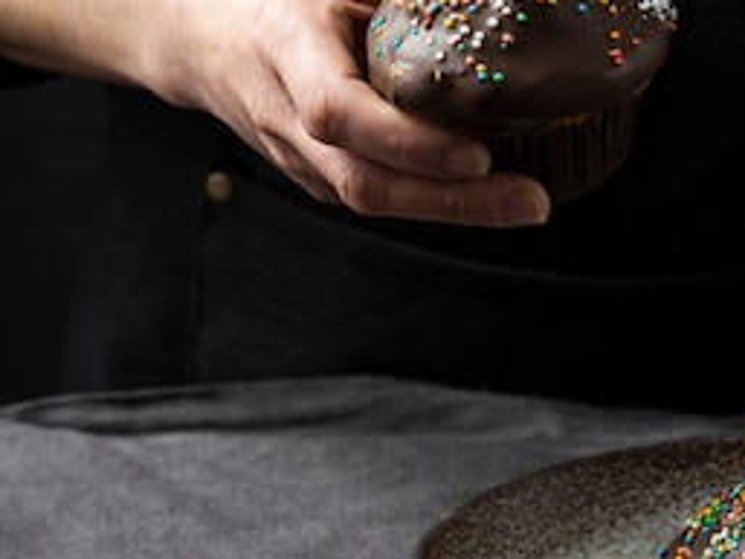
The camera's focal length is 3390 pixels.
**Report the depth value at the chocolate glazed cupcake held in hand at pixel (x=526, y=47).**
About 90.9 centimeters

